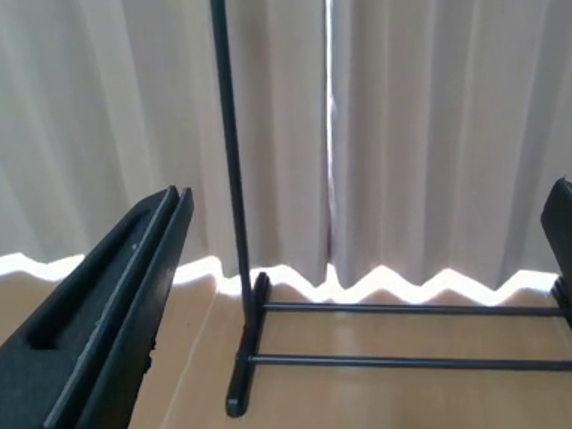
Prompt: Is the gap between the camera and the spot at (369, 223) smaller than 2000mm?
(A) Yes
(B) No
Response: A

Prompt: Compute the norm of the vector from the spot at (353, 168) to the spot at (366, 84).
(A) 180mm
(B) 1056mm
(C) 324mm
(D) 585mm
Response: A

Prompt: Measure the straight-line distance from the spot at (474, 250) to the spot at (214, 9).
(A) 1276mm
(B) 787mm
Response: B

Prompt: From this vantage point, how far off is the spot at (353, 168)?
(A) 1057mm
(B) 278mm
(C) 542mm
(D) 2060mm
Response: A

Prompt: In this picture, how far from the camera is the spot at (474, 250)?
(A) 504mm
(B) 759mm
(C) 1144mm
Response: C

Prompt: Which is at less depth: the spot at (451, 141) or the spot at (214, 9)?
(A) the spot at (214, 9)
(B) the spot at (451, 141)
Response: A

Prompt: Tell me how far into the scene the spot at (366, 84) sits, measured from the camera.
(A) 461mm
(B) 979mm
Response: B

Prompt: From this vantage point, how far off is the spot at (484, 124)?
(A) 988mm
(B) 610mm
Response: A

